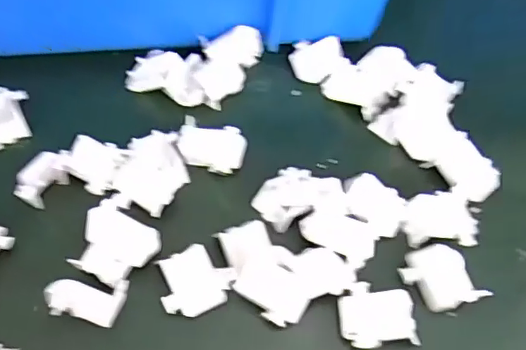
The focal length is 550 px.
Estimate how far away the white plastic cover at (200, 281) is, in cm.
25.6
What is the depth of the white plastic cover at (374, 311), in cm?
25.2
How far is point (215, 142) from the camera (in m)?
0.292
